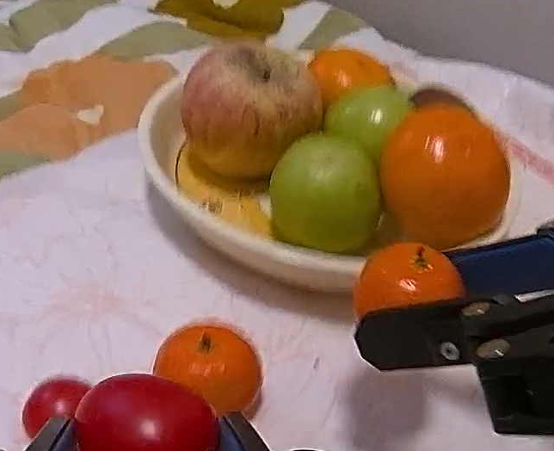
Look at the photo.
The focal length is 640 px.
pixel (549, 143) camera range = 16.8 inches
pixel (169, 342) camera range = 8.8 inches
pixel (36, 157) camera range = 25.1 inches
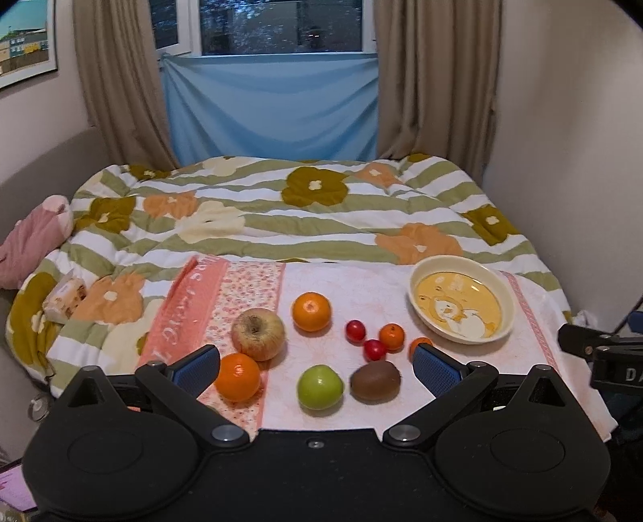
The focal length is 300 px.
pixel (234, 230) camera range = 37.4 inches
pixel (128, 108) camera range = 45.3 inches
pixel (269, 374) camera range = 15.2 inches
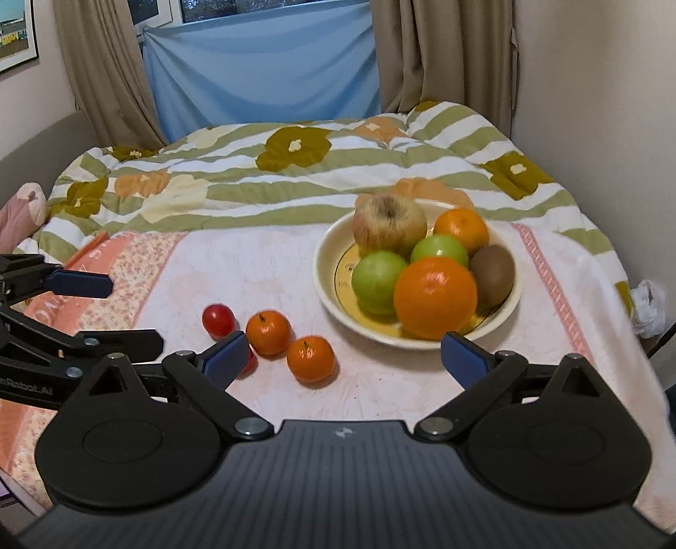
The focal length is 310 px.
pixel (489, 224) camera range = 12.2 inches
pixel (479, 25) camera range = 37.6 inches
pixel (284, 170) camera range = 35.3 inches
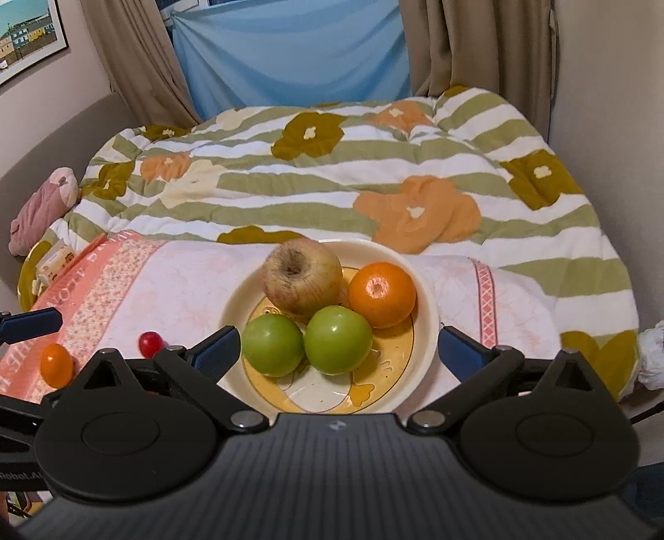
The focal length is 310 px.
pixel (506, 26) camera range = 31.5 inches
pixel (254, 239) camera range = 26.9 inches
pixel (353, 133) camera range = 32.6 inches
